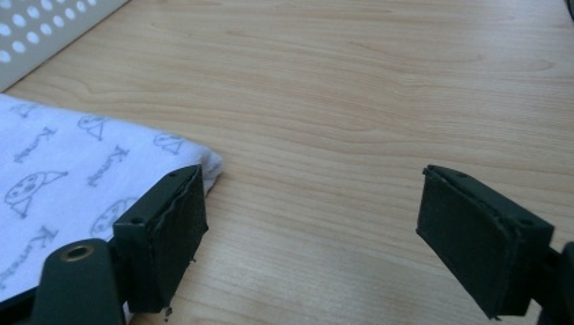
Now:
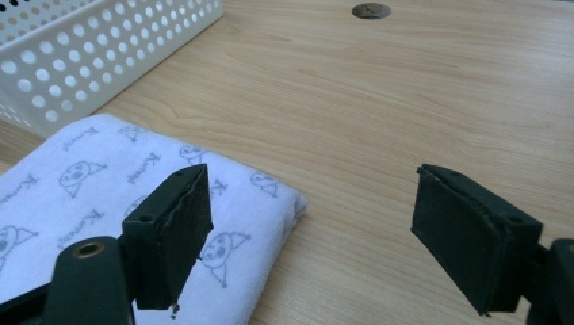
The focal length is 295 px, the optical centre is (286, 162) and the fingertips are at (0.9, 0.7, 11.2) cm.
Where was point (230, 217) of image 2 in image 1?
[128, 182]
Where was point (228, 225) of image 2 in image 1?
[124, 192]
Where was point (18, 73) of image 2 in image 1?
out of view
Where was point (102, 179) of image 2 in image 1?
out of view
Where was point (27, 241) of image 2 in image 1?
out of view
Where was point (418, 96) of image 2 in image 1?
[350, 44]
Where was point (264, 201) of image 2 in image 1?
[164, 159]
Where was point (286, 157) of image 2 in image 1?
[206, 119]
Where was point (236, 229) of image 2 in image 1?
[131, 194]
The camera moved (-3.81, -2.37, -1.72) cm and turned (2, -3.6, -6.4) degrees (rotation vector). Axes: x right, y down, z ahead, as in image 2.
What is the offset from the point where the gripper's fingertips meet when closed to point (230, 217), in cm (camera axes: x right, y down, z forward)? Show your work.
Same point in image 1: (128, 182)
Lens distortion: small
Corrected for the turn = (128, 182) rotated by (-2, 3.6, 6.4) degrees = (149, 175)
Disparity in x = 149 - 230 = -81 px
Pixels from centre = 149 - 286 = -137 px
Depth = (focal length · move right - pixels from centre · move ahead) / disparity = (295 · (-3.81) - (-137) · (-1.72)) / (-81) = (-1123.95 - 235.64) / (-81) = -1359.59 / (-81) = 16.8 cm
Right of the camera = (x - centre x) · depth / focal length = (230 - 286) · 16.8 / 295 = -3.2 cm
Down from the camera = (y - centre y) · depth / focal length = (217 - 162) · 16.8 / 295 = 3.1 cm
From the fingertips = (right, down, depth) - fingertips = (-3.2, 3.1, 16.8) - (0.9, 0.7, 11.2) = (-4.1, 2.4, 5.6) cm
Between the fingers? no
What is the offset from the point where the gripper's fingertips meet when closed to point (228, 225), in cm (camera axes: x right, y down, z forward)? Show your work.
Same point in image 1: (124, 192)
Lens distortion: small
Corrected for the turn = (124, 192) rotated by (-2, 3.6, 6.4) degrees = (144, 185)
Disparity in x = 144 - 228 = -84 px
Pixels from centre = 144 - 286 = -142 px
Depth = (focal length · move right - pixels from centre · move ahead) / disparity = (295 · (-3.81) - (-142) · (-1.72)) / (-84) = (-1123.95 - 244.24) / (-84) = -1368.19 / (-84) = 16.3 cm
Right of the camera = (x - centre x) · depth / focal length = (228 - 286) · 16.3 / 295 = -3.2 cm
Down from the camera = (y - centre y) · depth / focal length = (225 - 162) · 16.3 / 295 = 3.5 cm
From the fingertips = (right, down, depth) - fingertips = (-3.2, 3.5, 16.3) - (0.9, 0.7, 11.2) = (-4.1, 2.8, 5.1) cm
Between the fingers? no
